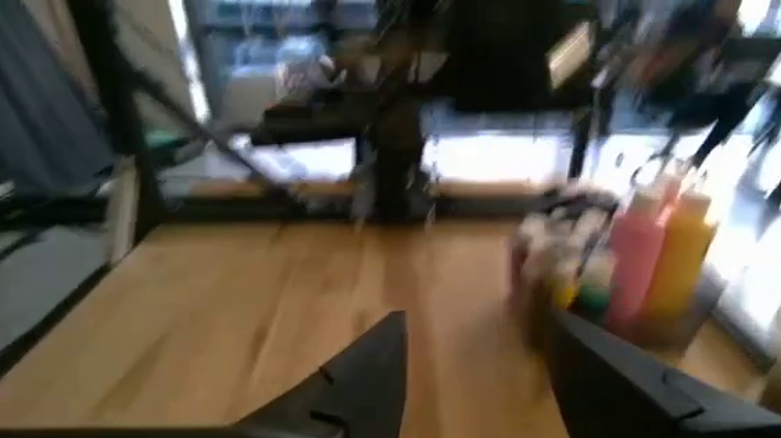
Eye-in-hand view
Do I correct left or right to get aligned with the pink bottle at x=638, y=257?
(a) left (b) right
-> b
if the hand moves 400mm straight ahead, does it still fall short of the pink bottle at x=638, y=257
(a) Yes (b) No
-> b
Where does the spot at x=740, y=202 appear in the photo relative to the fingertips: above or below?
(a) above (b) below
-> a
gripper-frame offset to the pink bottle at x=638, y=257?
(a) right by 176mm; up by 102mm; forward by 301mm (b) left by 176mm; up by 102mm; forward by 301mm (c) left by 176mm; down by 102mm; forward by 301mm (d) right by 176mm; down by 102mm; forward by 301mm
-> d
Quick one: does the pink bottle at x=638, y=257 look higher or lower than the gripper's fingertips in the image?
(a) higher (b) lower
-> a
